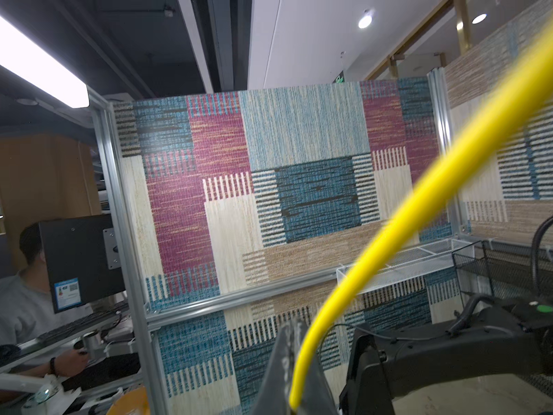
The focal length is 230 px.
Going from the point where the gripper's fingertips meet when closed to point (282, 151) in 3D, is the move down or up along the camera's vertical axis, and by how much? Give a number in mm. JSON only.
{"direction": "up", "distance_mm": 206}

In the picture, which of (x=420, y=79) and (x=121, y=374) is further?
(x=121, y=374)

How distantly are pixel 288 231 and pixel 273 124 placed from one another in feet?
0.991

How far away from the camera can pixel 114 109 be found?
1.976 ft

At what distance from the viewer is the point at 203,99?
64.3 cm

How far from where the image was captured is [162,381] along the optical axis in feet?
2.148

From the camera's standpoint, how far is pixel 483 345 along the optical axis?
262mm

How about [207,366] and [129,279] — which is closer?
[129,279]

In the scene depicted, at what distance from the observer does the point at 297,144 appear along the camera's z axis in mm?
704

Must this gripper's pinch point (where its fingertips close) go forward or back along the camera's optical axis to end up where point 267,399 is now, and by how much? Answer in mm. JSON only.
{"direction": "back", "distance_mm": 34}

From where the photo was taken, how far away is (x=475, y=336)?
0.270 m

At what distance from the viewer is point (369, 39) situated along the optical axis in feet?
7.935

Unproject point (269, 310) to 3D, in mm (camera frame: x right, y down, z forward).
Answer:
(-17, 285, 701)

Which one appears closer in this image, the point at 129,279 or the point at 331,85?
the point at 129,279

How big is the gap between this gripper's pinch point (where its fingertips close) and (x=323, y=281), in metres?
0.669

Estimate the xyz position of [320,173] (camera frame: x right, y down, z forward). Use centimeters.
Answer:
(14.1, -10.0, 71.8)

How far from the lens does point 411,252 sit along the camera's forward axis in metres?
0.733

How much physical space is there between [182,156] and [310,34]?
219.9 cm

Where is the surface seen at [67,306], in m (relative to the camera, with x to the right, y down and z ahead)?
(-0.554, 0.249, 0.670)

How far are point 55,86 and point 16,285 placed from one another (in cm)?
124.4

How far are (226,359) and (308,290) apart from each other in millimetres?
295

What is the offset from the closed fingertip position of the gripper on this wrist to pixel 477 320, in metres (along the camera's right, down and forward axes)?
(0.269, 0.095, 0.205)

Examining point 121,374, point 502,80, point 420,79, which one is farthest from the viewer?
point 121,374

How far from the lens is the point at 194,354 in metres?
0.668

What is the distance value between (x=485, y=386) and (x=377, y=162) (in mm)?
704

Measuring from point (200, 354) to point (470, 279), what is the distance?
2.975 feet

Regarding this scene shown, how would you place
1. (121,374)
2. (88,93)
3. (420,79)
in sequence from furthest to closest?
(121,374)
(420,79)
(88,93)
